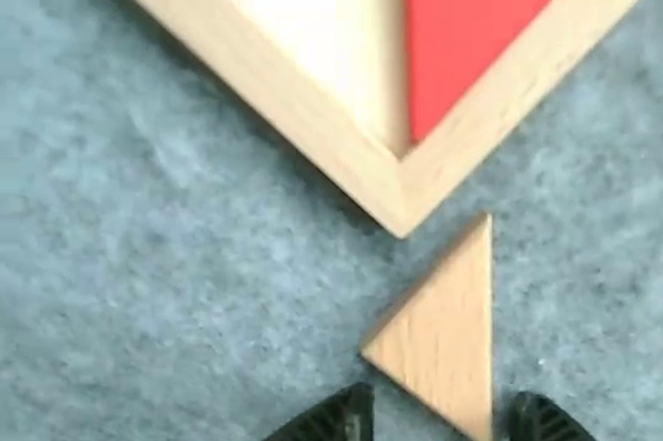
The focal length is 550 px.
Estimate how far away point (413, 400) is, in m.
0.117
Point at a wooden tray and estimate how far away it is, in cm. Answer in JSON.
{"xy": [318, 67], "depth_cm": 9.1}
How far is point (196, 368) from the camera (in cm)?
11.4
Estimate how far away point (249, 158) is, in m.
0.099
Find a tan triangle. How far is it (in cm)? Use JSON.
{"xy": [428, 344], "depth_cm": 10.6}
